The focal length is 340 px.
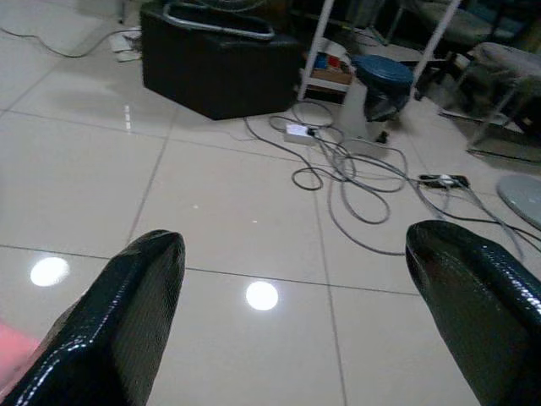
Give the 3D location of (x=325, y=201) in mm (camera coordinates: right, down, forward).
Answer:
(190, 3, 1178)

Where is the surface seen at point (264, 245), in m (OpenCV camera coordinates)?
(-0.015, 0.129, 0.986)

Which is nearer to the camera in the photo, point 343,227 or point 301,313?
point 301,313

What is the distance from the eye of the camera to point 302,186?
1214mm

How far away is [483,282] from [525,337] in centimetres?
1.1

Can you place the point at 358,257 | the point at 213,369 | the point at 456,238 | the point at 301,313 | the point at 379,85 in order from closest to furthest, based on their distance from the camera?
the point at 456,238 → the point at 213,369 → the point at 301,313 → the point at 358,257 → the point at 379,85

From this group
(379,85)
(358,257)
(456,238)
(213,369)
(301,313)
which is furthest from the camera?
(379,85)

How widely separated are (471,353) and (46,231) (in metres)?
1.013

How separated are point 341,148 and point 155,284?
1427 mm

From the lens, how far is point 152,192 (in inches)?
41.15

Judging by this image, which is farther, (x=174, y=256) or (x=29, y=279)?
(x=29, y=279)

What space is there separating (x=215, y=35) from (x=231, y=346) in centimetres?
102.7

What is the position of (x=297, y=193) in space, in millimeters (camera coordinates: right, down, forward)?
(95, -26, 1181)

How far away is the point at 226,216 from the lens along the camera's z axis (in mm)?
1039

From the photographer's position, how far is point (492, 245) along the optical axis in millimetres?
75

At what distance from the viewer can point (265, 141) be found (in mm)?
1367

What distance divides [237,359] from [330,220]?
535 mm

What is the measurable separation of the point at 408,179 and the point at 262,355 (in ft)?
3.108

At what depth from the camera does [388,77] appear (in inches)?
51.49

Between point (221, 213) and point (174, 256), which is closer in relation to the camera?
point (174, 256)

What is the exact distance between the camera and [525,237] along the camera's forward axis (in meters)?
1.268

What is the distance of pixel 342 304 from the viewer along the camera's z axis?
903 mm

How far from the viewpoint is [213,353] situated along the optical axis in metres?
0.748
